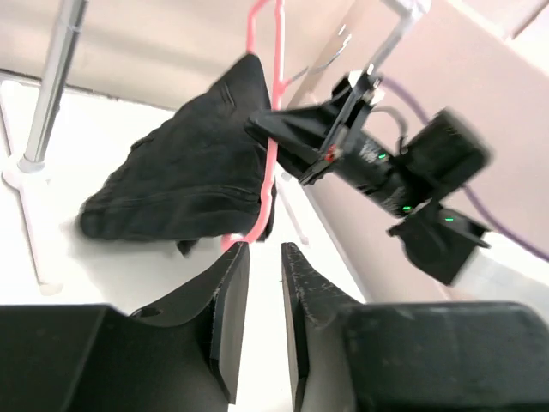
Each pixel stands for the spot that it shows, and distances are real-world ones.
The direct distance between pixel (99, 252) and pixel (375, 93) works out to forty-three centimetres.
Pixel (77, 90) lies at roughly sixty-seven centimetres from the camera.
Pixel (398, 111) has a depth from the camera of seventy-six centimetres.
The scene depth at pixel (261, 331) is fifty-six centimetres.
distance from pixel (125, 263) to pixel (261, 331) is roughly twenty-four centimetres
